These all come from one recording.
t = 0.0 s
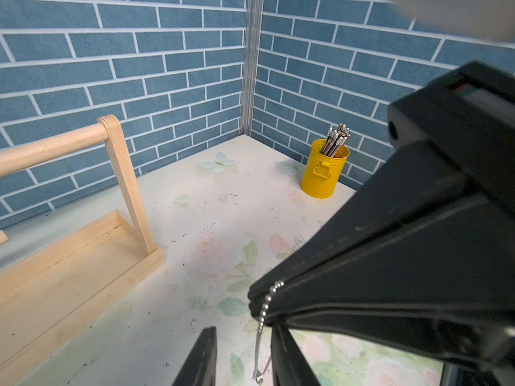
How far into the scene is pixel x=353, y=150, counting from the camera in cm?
about 63.3 centimeters
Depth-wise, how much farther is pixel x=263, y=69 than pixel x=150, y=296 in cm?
about 37.8 centimeters
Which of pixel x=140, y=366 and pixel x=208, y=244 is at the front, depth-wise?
pixel x=140, y=366
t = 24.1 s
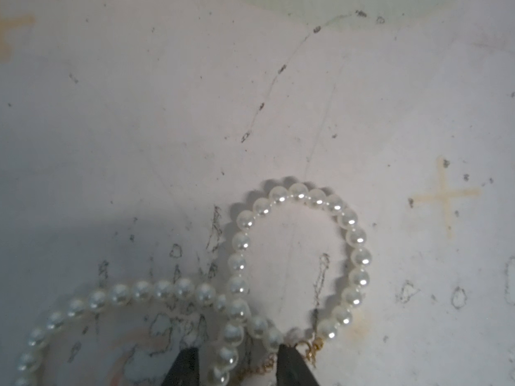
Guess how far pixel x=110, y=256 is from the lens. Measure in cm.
about 9.6 centimeters
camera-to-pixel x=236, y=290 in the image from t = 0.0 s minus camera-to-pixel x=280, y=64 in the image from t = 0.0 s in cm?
about -31.0 centimeters
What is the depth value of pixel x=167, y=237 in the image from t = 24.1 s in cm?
about 10.0 centimeters
